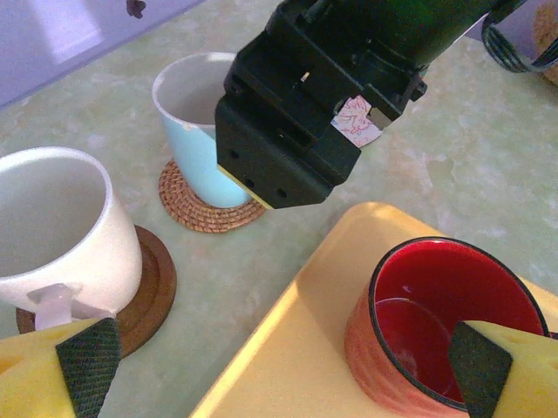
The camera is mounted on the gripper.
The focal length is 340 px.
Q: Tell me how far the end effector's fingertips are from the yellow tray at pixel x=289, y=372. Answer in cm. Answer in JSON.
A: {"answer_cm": 15.6}
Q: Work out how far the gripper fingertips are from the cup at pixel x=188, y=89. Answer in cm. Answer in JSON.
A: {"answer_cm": 21.2}
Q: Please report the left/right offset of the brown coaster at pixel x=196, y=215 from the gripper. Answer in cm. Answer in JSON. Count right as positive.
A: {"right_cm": -7.6}
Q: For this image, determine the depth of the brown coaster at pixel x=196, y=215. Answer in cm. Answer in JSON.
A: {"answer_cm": 29.6}
